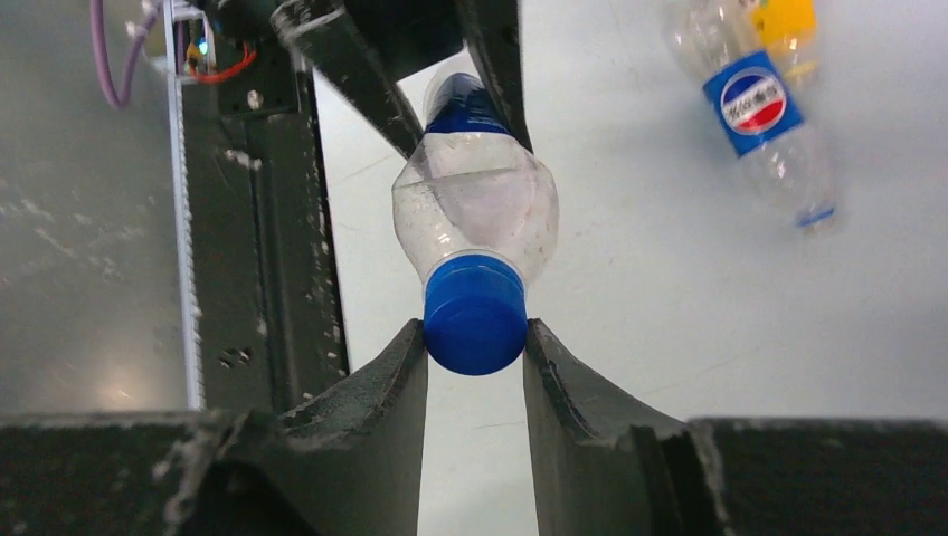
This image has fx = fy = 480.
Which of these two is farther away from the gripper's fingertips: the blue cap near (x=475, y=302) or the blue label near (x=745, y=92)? blue label
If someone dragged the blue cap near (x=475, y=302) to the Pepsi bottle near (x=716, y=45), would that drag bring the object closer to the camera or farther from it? farther
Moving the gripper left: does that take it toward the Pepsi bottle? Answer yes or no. no
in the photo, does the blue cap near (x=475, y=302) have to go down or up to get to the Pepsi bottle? up
